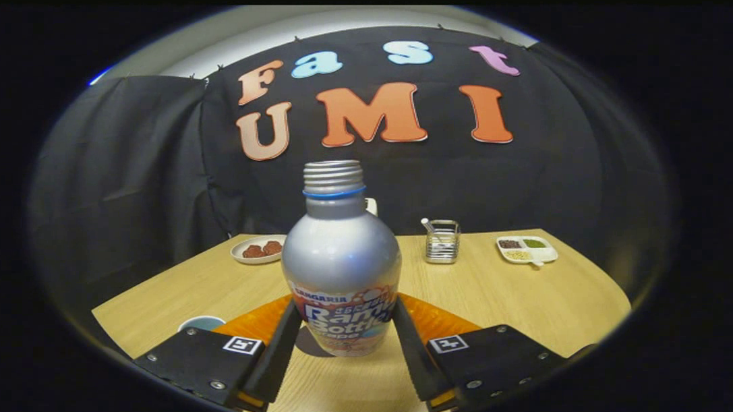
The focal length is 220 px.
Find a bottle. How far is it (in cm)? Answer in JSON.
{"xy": [342, 266], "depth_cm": 9.4}
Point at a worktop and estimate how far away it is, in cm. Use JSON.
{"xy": [510, 292], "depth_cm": 29.2}
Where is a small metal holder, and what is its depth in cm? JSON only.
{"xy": [442, 241], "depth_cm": 47.7}
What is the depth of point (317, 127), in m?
0.756
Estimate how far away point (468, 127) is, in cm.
59.6
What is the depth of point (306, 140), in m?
0.786
